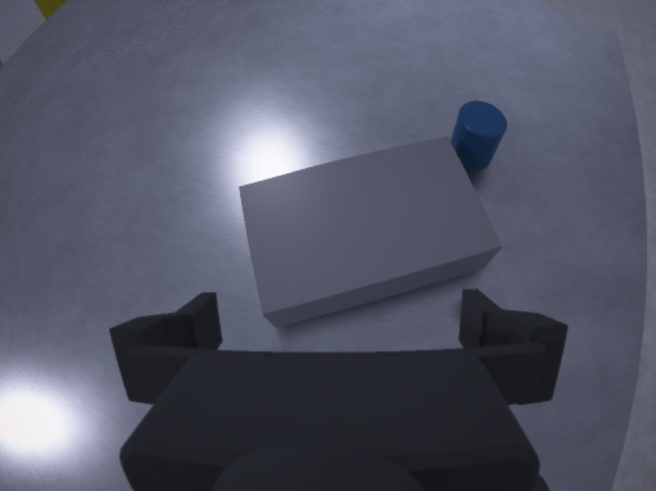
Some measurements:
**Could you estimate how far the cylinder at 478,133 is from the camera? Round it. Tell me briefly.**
The depth is 29 cm.

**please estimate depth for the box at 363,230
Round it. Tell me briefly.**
About 27 cm from the camera.

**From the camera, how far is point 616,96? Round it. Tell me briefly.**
Point 616,96 sits about 38 cm away.

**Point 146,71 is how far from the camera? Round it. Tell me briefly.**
44 cm, roughly.

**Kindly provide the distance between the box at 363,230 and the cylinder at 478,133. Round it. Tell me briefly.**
It's about 13 cm.

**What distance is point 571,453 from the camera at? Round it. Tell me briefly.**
23 cm.

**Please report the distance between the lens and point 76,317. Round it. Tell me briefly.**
Roughly 31 cm from the viewpoint.

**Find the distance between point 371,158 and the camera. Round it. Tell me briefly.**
Maybe 30 cm.

